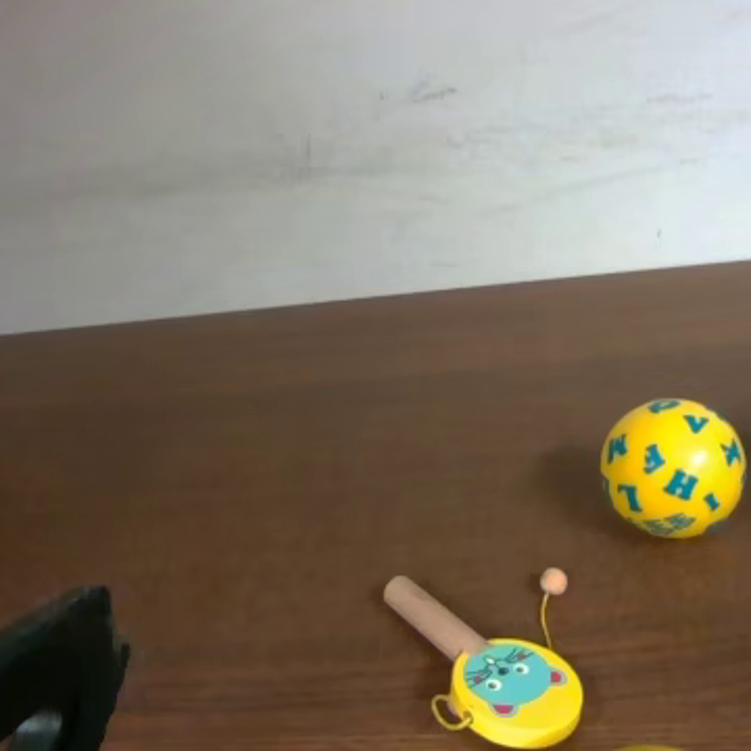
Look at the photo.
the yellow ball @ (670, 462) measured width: 64 millimetres.
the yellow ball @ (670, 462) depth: 298 millimetres.
